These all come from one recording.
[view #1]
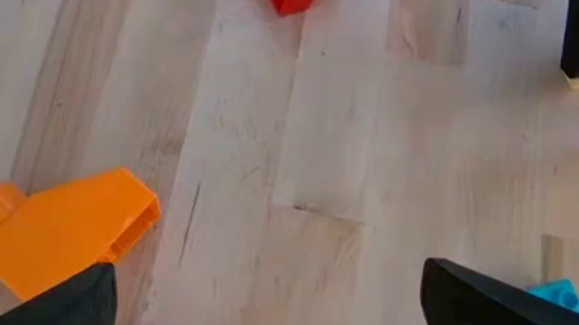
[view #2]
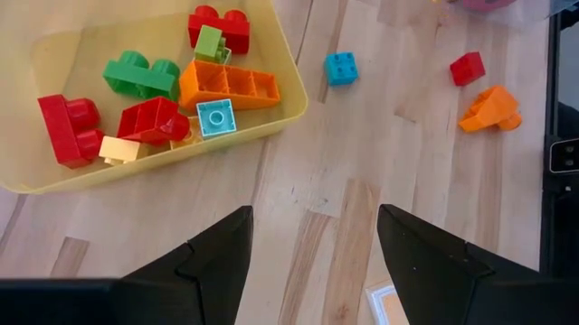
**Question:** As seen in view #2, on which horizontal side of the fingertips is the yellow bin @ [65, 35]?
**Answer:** left

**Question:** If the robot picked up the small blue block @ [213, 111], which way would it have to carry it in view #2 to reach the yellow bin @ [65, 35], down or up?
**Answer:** up

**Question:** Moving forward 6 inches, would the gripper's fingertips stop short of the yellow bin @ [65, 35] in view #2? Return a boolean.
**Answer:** true

